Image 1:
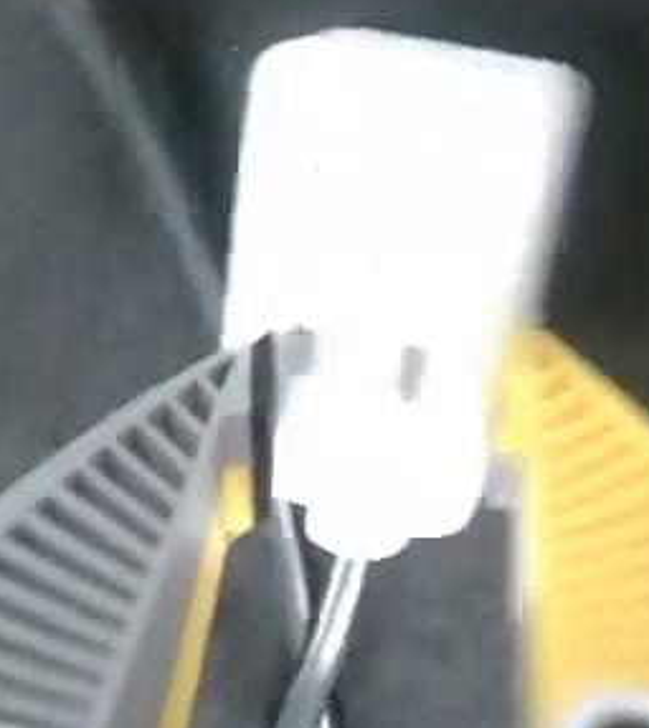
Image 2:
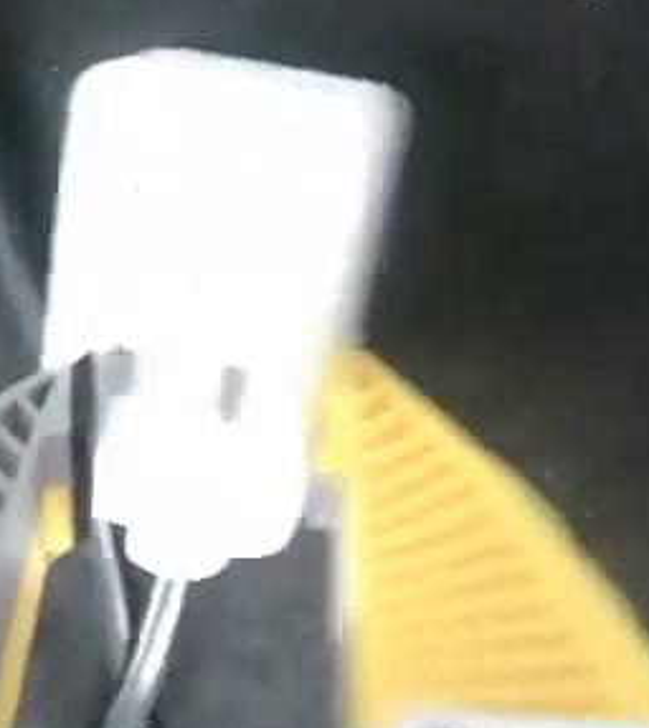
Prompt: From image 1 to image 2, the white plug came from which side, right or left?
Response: right

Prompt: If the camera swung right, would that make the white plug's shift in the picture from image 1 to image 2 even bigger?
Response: yes

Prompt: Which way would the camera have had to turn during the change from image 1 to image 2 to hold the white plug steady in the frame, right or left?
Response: left

